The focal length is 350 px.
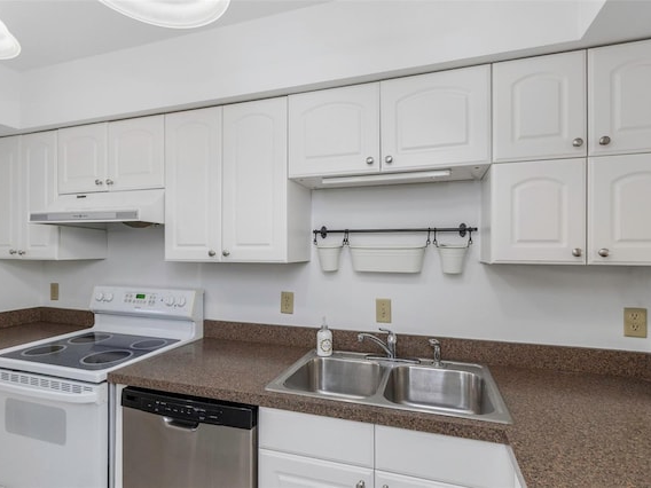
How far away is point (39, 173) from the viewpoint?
2202 mm

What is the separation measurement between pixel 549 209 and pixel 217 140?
1.52 m

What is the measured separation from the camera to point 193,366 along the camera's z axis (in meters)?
1.58

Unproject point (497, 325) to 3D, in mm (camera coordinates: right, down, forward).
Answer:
(798, 379, 1619)

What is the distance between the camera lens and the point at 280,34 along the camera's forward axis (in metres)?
1.64

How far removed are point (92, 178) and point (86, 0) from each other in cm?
89

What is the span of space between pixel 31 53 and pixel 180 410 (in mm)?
2100

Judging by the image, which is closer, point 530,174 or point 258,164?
point 530,174

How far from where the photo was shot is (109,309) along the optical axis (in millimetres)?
2176

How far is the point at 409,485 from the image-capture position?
3.70 feet

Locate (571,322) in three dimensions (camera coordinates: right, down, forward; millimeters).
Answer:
(1074, 343, 1522)

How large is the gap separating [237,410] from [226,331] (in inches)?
32.5

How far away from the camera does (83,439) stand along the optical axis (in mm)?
1499

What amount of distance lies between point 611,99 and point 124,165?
7.39 feet

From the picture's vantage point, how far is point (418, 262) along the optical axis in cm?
169

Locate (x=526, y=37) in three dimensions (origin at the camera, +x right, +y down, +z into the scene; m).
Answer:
(0.74, -0.76, 1.29)

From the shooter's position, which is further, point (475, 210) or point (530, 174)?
point (475, 210)

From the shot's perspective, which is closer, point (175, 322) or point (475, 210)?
point (475, 210)

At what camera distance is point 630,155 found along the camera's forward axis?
1.21 meters

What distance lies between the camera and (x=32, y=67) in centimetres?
215

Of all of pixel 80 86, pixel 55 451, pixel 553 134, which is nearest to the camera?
pixel 553 134

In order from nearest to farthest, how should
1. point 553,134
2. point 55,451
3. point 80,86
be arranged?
1. point 553,134
2. point 55,451
3. point 80,86

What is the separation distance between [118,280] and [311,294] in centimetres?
138
